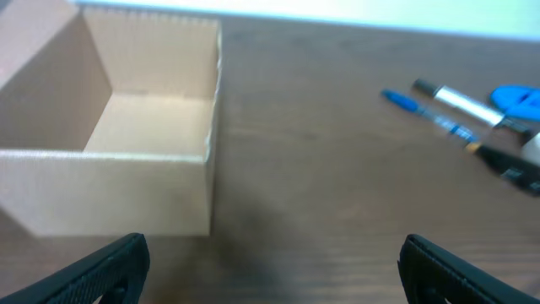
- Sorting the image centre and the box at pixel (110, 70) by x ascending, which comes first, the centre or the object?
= the object
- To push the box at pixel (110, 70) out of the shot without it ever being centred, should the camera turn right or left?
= right
